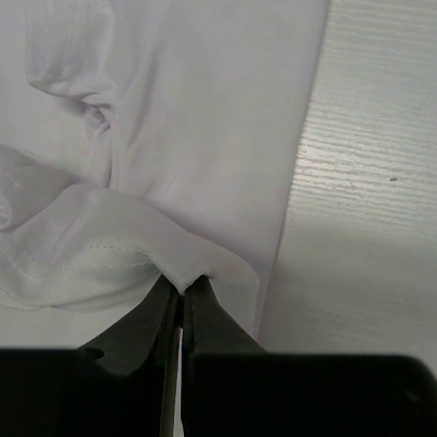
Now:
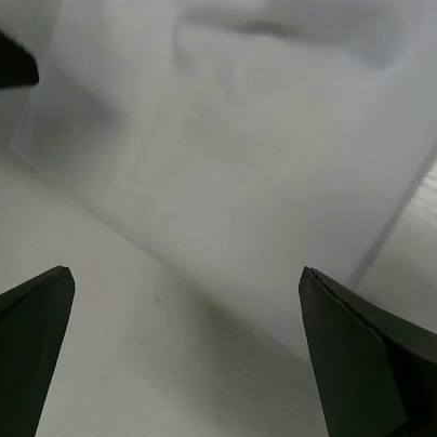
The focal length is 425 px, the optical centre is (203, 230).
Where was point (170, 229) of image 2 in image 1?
hidden
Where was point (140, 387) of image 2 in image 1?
out of view
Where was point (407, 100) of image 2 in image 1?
[247, 192]
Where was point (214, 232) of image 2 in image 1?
hidden
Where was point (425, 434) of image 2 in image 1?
on the gripper
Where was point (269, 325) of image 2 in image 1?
hidden
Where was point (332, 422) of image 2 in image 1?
on the gripper
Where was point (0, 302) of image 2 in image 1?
on the gripper
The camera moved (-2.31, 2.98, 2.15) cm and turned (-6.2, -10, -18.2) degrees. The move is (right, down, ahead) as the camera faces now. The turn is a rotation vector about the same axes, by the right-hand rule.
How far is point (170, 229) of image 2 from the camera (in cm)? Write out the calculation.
Match in image 1: hidden, so can't triangulate
Depth: about 24.3 cm
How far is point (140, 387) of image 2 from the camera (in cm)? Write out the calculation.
Match in image 1: out of view, so can't triangulate
Depth: about 25.6 cm
